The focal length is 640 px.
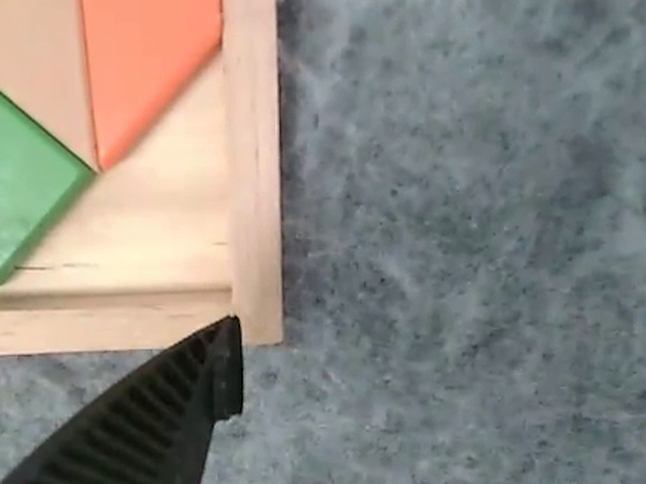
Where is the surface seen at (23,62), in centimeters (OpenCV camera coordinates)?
(-5.9, -3.6, 12.1)

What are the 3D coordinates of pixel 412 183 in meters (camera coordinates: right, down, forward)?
(0.019, -0.013, 0.142)

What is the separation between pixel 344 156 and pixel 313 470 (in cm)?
7.6

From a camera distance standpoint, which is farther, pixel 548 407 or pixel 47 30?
pixel 548 407

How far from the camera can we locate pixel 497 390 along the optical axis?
6.16 inches

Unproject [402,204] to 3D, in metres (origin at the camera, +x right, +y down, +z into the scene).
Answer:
(0.017, -0.008, 0.143)

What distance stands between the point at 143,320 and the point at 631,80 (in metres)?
0.116

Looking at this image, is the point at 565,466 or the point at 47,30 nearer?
the point at 47,30

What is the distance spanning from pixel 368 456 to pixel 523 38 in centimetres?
10.1

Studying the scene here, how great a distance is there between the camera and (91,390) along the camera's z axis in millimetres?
146

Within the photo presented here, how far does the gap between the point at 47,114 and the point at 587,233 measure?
120 mm

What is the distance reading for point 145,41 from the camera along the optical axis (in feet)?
0.402

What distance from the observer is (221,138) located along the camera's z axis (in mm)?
132

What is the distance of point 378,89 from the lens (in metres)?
0.136

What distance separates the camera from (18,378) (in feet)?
0.467

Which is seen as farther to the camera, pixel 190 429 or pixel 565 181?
pixel 565 181

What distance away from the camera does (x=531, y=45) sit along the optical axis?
138mm

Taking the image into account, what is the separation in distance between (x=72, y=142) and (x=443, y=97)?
78 millimetres

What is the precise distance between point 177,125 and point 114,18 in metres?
0.024

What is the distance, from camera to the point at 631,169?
14.7cm

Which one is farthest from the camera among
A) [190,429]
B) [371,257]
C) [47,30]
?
[371,257]

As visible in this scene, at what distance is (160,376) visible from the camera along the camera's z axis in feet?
0.343

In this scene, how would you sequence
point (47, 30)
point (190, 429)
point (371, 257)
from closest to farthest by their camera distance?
point (190, 429) → point (47, 30) → point (371, 257)
